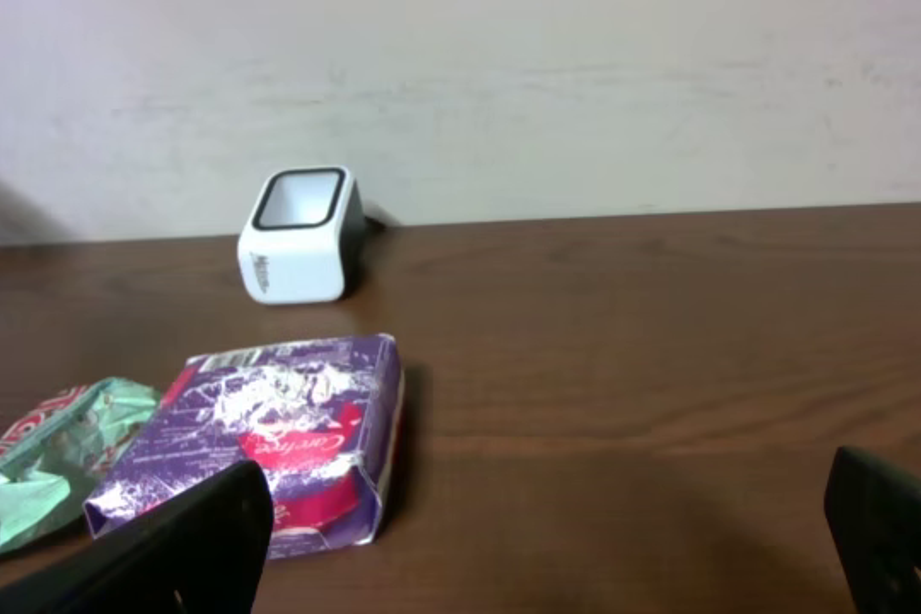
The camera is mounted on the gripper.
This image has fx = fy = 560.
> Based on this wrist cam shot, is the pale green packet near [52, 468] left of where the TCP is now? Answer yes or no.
yes
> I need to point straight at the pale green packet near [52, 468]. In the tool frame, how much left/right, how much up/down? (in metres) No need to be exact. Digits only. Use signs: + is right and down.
[-0.25, 0.12]
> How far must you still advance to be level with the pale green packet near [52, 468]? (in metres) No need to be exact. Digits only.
0.15
